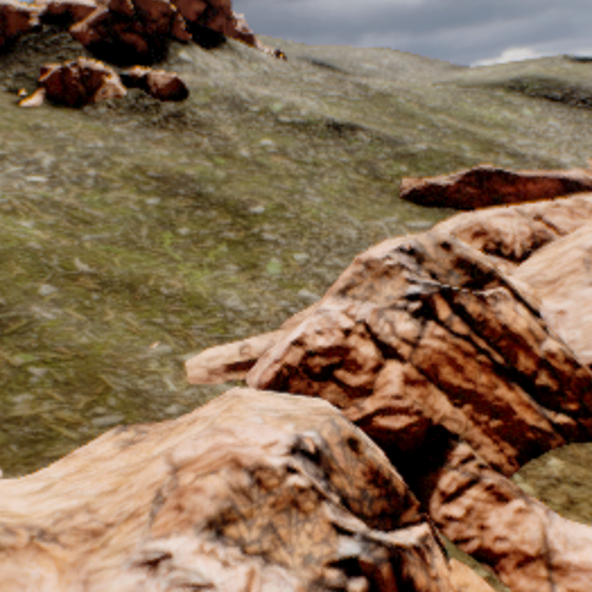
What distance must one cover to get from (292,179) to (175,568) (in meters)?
44.6

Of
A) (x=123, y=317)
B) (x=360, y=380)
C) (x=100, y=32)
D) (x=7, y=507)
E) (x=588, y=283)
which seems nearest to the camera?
(x=7, y=507)

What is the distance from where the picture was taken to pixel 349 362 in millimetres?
29841

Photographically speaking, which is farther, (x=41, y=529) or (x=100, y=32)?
(x=100, y=32)

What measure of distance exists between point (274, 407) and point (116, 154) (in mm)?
39188

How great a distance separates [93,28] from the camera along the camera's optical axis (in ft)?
240

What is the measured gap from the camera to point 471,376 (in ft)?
100

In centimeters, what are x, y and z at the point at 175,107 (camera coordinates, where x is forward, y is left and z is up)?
(6650, 1052, 1608)

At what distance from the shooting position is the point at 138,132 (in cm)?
6295

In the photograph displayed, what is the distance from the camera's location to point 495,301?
33.4 meters

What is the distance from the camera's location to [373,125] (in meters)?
72.5

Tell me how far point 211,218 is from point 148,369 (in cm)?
1865

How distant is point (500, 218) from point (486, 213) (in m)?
1.14

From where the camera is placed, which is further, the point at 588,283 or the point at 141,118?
the point at 141,118

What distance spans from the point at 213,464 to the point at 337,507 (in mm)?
3759

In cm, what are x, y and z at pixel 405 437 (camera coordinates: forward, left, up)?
(2792, -434, -565)

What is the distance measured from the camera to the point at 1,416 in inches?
1136

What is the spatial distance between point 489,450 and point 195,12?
67886 millimetres

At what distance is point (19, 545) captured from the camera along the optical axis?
792 inches

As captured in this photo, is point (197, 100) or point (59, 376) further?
point (197, 100)

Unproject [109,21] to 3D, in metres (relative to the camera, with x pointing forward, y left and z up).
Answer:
(73.61, 17.69, 25.61)

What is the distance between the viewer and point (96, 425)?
95.6 ft

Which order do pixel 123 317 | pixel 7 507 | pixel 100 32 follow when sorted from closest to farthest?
pixel 7 507 < pixel 123 317 < pixel 100 32
